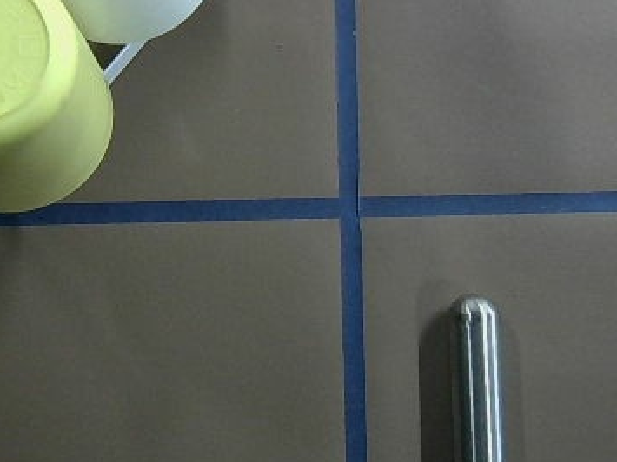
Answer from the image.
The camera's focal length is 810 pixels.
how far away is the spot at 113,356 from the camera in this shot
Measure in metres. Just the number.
0.380
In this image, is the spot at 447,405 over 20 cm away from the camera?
yes
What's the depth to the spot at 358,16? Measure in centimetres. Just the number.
38.5
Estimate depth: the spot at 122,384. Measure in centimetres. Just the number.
37.9
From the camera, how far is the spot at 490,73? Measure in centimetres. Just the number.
38.4
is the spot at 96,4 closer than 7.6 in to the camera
no
